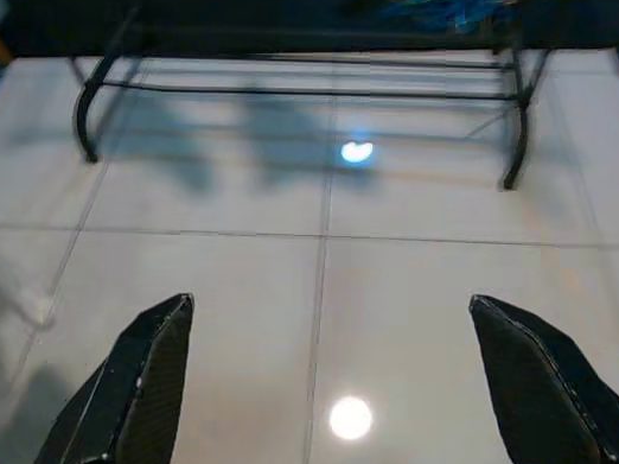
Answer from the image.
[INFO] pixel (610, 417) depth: 0.073 m
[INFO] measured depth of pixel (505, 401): 0.099 m
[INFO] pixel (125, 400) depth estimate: 0.073 m
